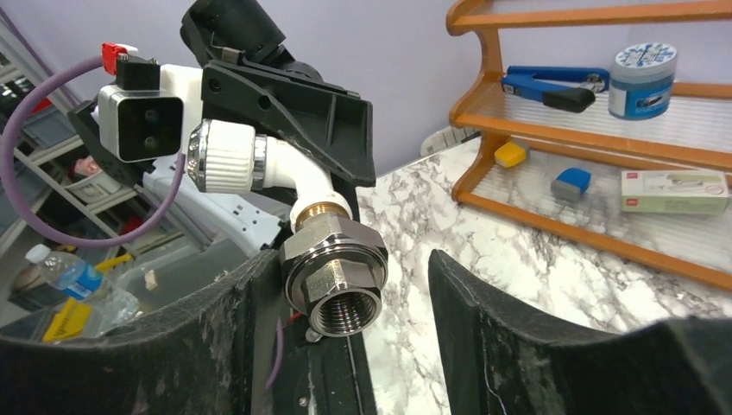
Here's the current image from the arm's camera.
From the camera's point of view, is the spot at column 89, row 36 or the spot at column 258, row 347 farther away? The spot at column 89, row 36.
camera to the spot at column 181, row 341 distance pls 70 millimeters.
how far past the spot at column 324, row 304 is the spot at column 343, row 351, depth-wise 427 millimeters.
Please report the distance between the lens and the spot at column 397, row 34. 695 millimeters.
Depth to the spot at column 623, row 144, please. 434 millimeters.
